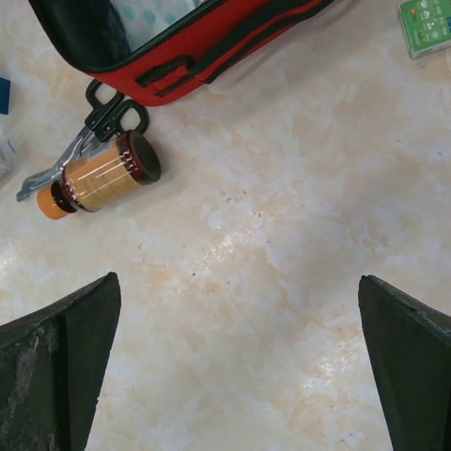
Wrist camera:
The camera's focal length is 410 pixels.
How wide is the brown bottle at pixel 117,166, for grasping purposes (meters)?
0.040 metres
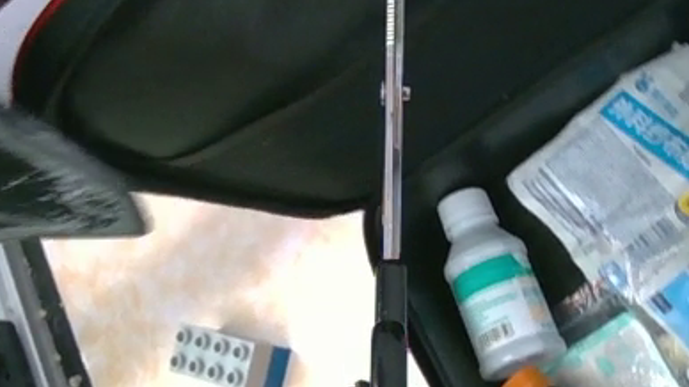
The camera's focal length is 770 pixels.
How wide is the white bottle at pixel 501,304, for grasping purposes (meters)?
0.040 metres
